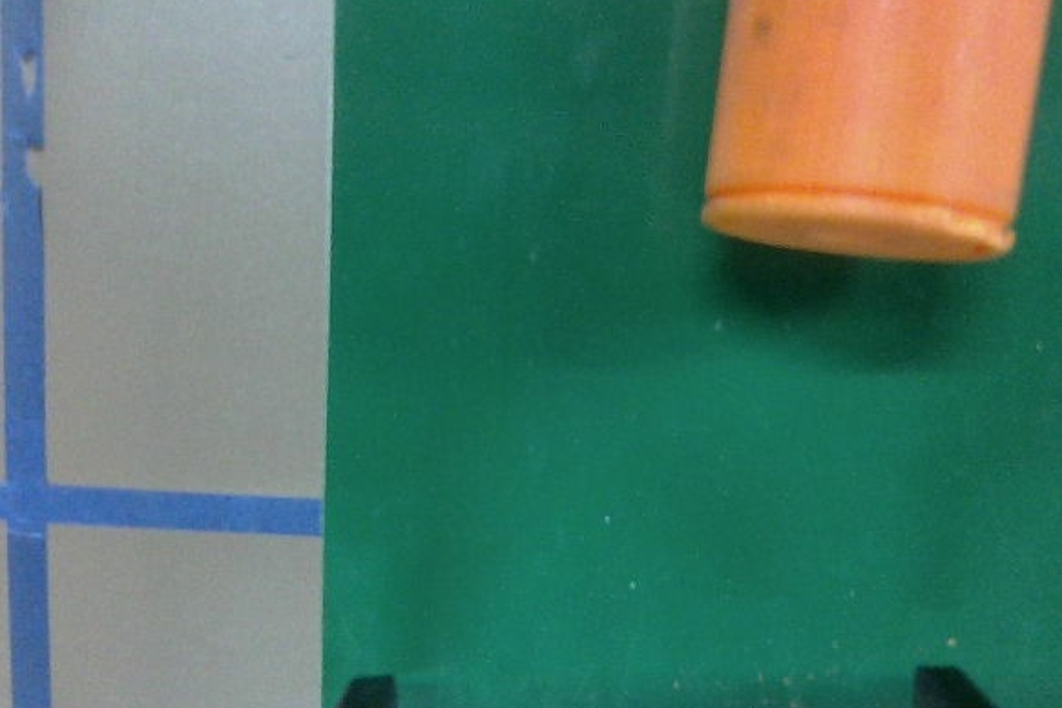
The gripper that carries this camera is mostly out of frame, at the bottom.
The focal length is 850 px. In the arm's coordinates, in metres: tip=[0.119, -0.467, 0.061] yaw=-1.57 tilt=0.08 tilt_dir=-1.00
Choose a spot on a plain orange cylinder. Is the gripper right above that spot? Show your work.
Plain orange cylinder: pixel (878, 84)
Where the gripper would land: (650, 690)
Offset right in the picture: about 0.028 m
Offset up in the picture: about 0.101 m
Picture right, in the arm's axes = (cos(yaw), sin(yaw)) = (cos(-1.57), sin(-1.57)) = (0.001, -1.000)
Picture up, in the arm's axes = (-sin(yaw), cos(yaw)) = (1.000, 0.001)
Move = offset right * picture right + offset up * picture up = 0.028 * (0.001, -1.000) + 0.101 * (1.000, 0.001) = (0.101, -0.028) m
New position = tip + move = (0.119, -0.467) + (0.101, -0.028) = (0.220, -0.495) m
Length of the move = sqrt(0.101^2 + (-0.028)^2) = 0.105 m
Lined up (within 0.02 m)? 0.105 >= 0.02, so no
